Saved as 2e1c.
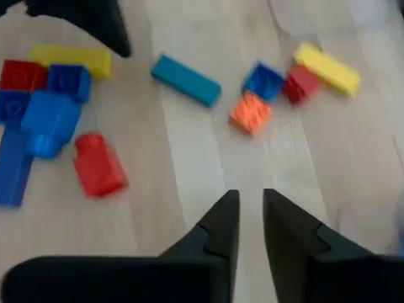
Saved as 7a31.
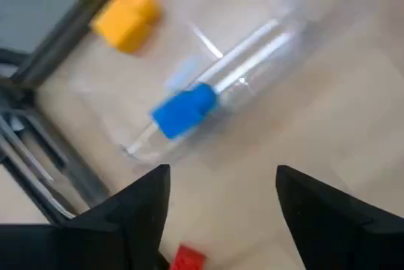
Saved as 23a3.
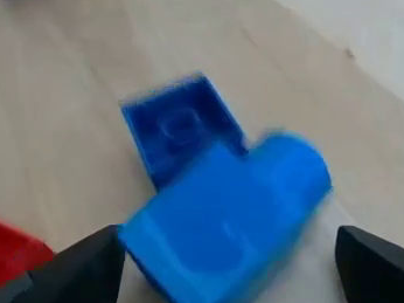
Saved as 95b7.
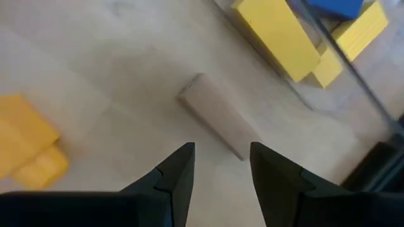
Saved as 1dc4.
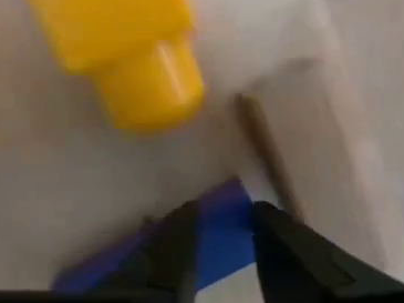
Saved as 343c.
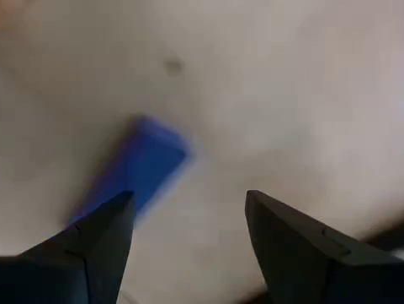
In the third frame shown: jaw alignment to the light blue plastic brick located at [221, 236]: 4mm to the left and 10mm up.
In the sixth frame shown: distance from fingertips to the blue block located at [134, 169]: 31mm.
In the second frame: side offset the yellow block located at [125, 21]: 77mm to the left.
